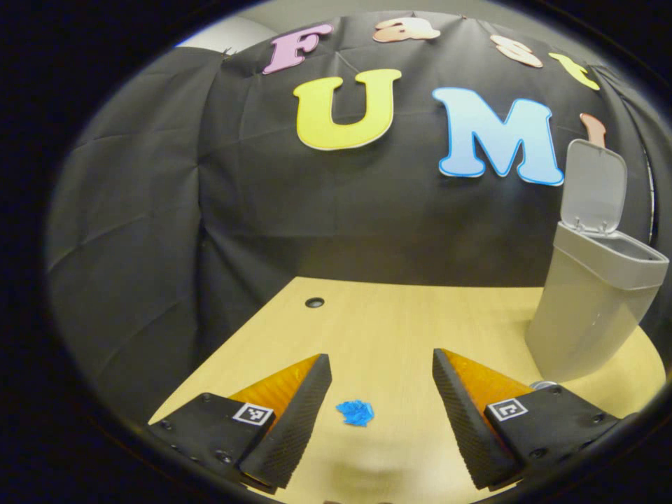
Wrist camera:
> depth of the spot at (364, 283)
Roughly 27.7 inches.
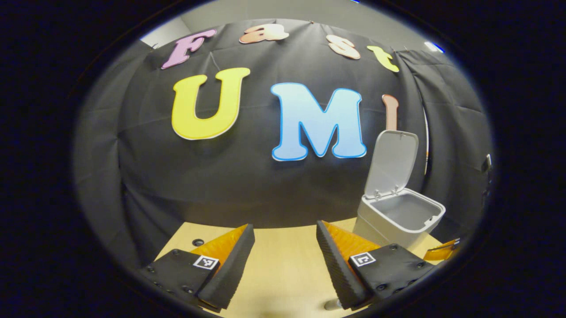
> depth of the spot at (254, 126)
Roughly 19.5 inches.
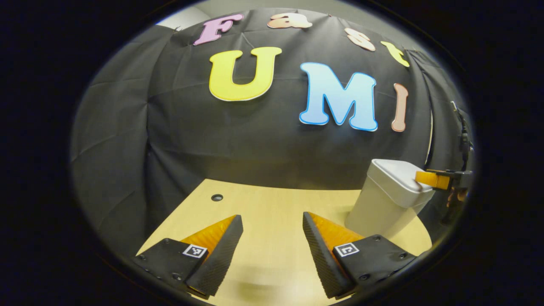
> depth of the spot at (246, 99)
Roughly 20.5 inches.
